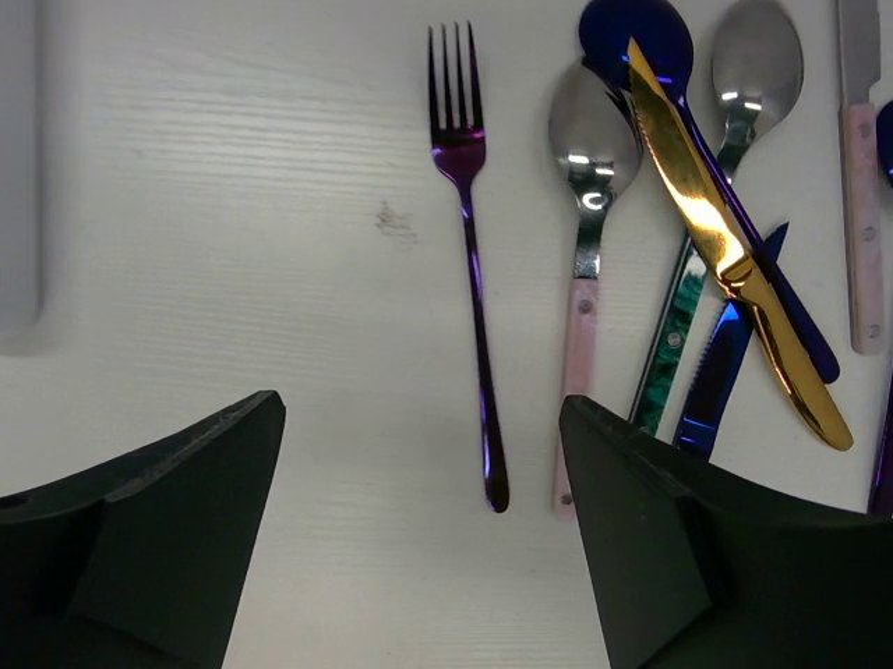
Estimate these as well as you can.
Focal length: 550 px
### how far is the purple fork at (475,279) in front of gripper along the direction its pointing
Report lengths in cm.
9.4 centimetres

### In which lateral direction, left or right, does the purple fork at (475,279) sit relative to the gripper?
right

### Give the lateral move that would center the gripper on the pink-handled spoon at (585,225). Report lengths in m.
right 0.067 metres

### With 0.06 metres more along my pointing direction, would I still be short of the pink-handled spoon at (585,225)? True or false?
true

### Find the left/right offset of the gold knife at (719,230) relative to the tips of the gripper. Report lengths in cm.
right 12.5 centimetres

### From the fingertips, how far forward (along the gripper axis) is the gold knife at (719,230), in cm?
10.5 centimetres

